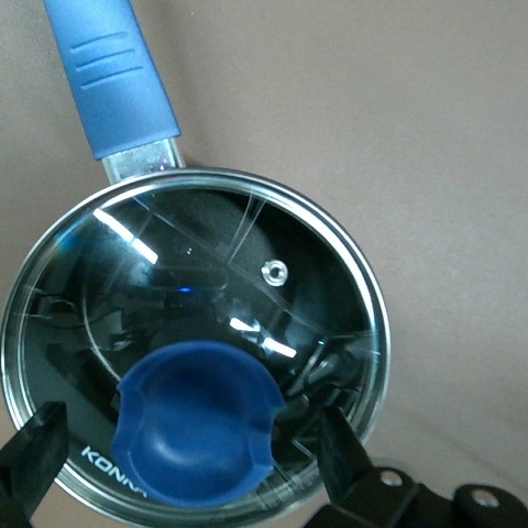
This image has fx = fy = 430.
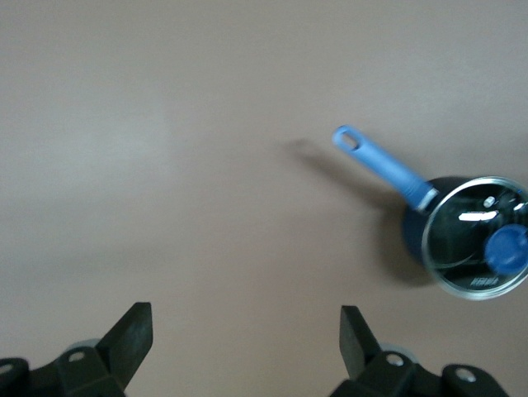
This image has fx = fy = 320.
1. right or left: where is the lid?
Right.
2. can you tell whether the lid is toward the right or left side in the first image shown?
Left.
